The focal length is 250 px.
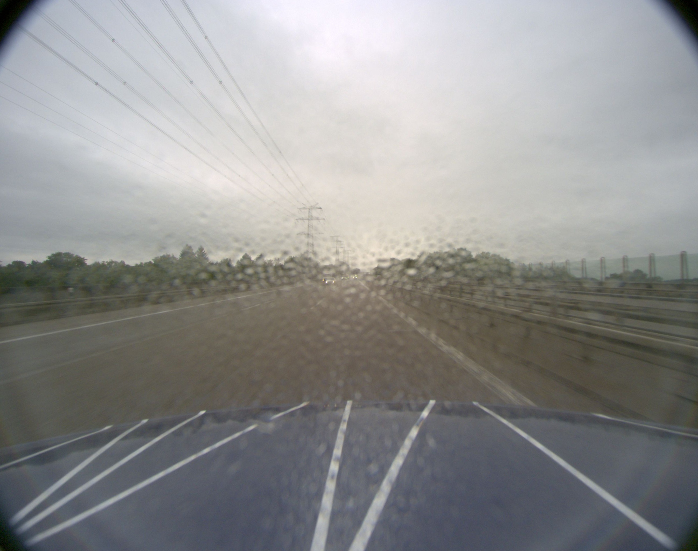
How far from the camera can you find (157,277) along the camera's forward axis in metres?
53.4

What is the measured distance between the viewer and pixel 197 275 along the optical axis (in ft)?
197

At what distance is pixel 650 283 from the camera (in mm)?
20654

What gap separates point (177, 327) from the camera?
8934 mm

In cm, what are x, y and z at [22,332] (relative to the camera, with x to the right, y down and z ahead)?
(-1166, 194, 873)

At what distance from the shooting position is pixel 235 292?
28526 millimetres

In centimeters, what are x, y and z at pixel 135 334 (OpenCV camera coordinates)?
(-708, 183, 805)

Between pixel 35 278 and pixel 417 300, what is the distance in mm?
101326

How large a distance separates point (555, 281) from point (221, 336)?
37.1 meters

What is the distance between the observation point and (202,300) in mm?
20411

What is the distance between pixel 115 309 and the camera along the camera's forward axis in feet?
46.5

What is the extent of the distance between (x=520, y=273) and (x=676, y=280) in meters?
17.8

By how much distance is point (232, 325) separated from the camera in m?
8.90

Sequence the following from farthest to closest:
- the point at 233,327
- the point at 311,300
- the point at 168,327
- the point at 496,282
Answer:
1. the point at 496,282
2. the point at 311,300
3. the point at 168,327
4. the point at 233,327

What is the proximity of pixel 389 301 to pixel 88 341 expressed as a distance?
13169 millimetres

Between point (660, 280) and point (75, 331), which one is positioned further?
point (660, 280)

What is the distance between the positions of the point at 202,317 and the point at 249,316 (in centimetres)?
227

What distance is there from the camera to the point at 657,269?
67.0 feet

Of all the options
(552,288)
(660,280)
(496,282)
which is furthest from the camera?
(496,282)

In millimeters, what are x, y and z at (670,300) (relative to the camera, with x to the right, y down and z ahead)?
(23396, 1629, 17888)

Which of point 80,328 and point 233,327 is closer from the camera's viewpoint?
point 233,327

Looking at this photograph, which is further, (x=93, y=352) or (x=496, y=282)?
(x=496, y=282)

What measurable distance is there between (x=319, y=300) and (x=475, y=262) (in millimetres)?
66183
